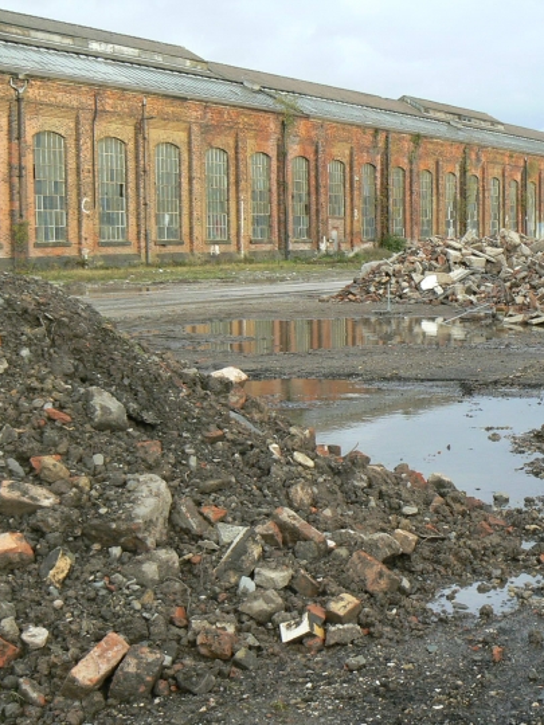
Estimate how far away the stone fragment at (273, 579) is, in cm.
421.5
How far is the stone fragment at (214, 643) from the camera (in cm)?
382.4
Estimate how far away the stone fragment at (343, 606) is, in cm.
415.2
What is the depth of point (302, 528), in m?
4.617
